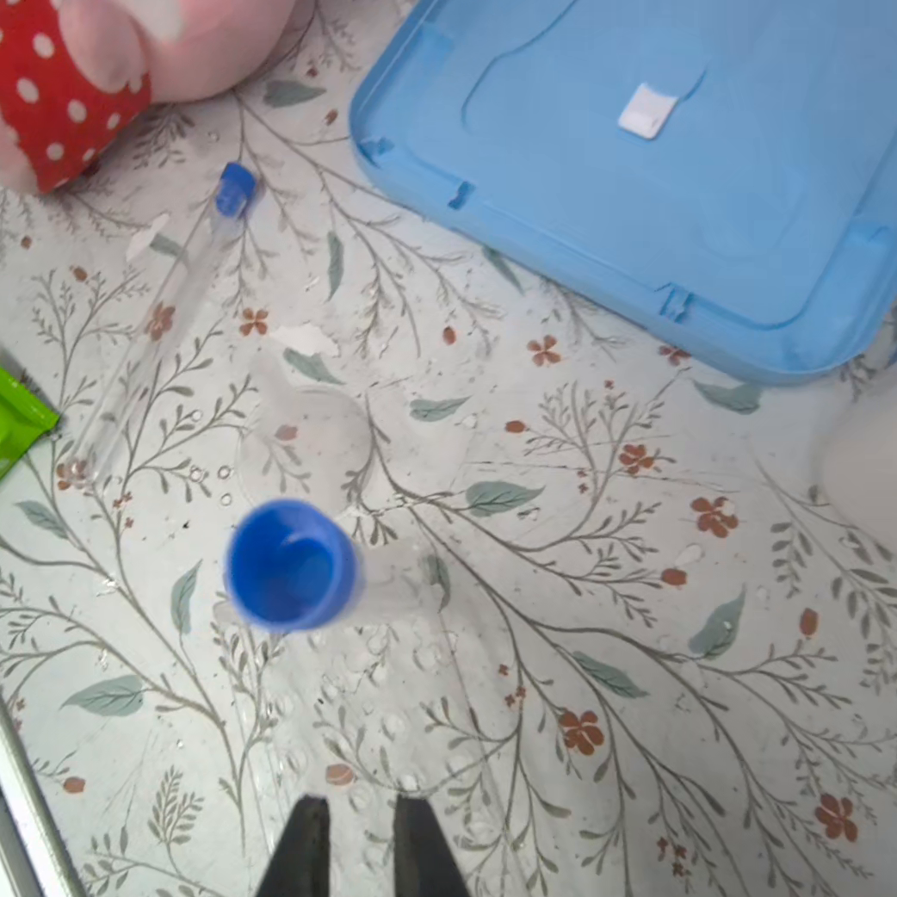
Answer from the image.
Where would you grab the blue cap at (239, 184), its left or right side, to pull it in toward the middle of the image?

right

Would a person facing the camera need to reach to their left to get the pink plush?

no

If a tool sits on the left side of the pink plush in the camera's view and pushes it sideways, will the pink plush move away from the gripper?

no

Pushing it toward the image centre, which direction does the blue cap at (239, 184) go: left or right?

right

